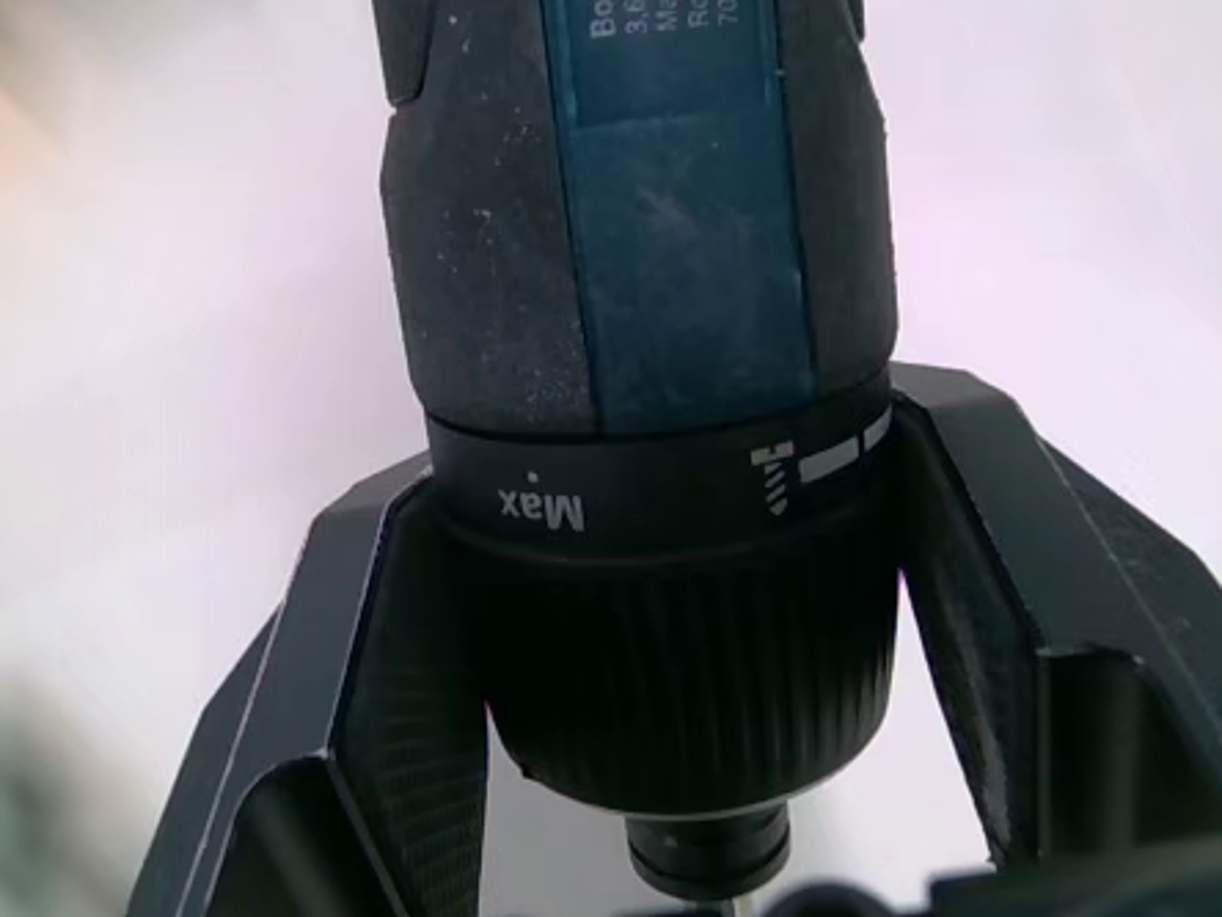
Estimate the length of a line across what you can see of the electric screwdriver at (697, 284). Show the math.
True size ≈ 3.5 cm
Opposite edges: (402, 313), (890, 266)
Apparent size = √((890 - 402)² + (313 - 266)²) = 490 px
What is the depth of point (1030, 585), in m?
0.063
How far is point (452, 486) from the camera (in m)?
0.079
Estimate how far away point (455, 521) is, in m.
0.080
